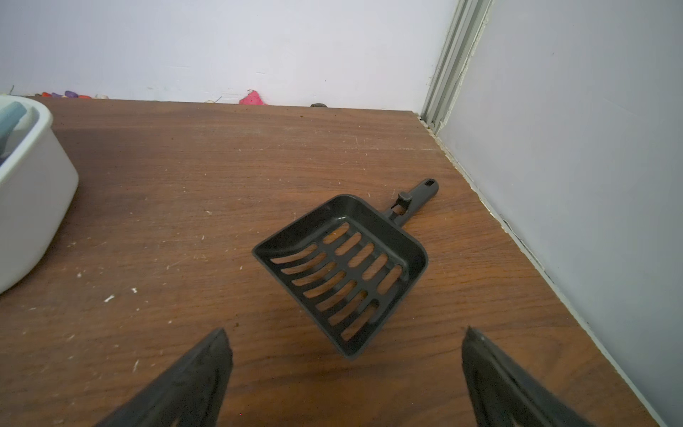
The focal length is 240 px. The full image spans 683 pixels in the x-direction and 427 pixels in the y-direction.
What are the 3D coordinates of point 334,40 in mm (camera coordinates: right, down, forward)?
(-13, -234, 361)

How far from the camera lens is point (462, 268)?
9.02 inches

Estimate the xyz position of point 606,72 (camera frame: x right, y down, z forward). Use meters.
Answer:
(0.261, -0.124, 0.236)

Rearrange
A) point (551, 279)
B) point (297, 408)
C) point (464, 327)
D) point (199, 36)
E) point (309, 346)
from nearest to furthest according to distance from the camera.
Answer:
point (297, 408)
point (309, 346)
point (464, 327)
point (551, 279)
point (199, 36)

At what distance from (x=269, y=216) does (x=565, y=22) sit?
0.39 metres

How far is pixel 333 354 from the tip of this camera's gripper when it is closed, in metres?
0.08

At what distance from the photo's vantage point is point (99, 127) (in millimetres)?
297

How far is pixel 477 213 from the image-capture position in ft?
0.93

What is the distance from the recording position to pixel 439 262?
9.04 inches

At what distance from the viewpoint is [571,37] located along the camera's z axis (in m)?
0.27

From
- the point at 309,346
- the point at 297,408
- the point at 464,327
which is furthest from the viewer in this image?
the point at 464,327

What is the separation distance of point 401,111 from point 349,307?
0.38 metres

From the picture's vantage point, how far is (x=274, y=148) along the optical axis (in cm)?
31.6

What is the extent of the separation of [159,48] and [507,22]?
49.2 cm

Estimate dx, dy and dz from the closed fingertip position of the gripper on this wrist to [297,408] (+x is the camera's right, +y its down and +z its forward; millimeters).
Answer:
(-28, 61, 48)

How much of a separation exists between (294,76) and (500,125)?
12.74 inches

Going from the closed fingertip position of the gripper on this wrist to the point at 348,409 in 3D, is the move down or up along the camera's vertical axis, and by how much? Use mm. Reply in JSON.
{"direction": "down", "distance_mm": 64}

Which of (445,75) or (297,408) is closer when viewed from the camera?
(297,408)

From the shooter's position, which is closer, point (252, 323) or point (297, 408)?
point (297, 408)

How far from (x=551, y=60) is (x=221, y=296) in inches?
16.62

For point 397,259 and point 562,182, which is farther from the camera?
point 562,182

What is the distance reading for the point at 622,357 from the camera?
229 millimetres

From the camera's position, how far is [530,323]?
0.20 meters

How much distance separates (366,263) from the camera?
21.3 centimetres

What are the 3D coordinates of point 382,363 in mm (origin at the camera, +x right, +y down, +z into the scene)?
(27, 101, 166)

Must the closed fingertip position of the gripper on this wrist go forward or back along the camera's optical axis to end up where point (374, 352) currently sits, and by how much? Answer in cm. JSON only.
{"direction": "forward", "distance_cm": 7.4}

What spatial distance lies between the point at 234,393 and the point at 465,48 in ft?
1.65
